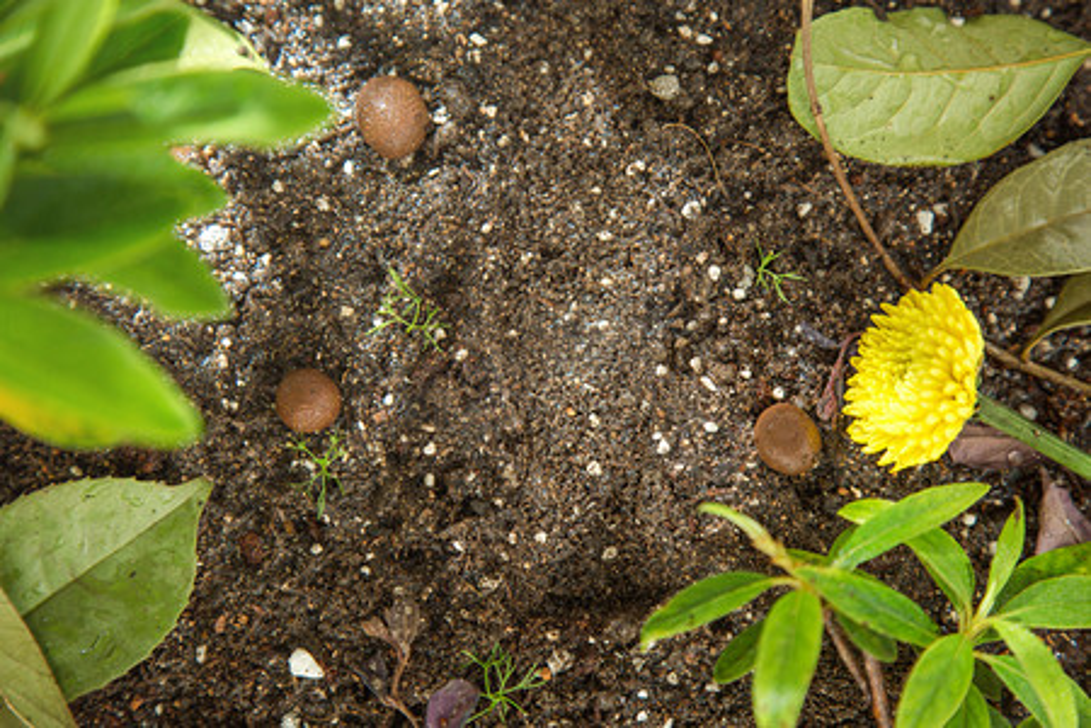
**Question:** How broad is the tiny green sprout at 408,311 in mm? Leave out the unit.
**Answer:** 17

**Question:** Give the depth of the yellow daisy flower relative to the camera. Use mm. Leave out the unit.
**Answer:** 254

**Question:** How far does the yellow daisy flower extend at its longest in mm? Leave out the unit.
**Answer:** 47

